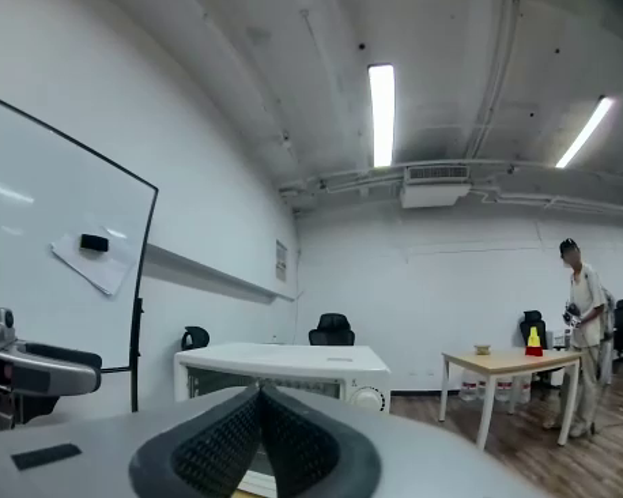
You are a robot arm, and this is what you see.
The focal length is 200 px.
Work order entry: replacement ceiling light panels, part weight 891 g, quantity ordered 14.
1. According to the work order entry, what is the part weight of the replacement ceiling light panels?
The part weight is recorded as 891 g.
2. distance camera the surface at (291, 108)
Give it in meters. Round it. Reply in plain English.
Looks like 2.1 m.
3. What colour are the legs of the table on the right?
The legs are white.
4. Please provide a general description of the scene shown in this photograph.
The photograph shows an indoor room with pale walls, ceiling lights and a wood-look floor, viewed from just behind a dark gripper. An oven stands in front of the gripper, and a whiteboard is on the left. On the right, a person wearing a cap stands beside a table holding a few small objects.
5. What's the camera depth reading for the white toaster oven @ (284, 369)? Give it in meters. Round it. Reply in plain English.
The camera is 0.3 m from the white toaster oven @ (284, 369).
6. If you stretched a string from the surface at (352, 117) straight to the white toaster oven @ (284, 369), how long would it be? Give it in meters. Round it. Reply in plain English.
Looks like 2.7 m.
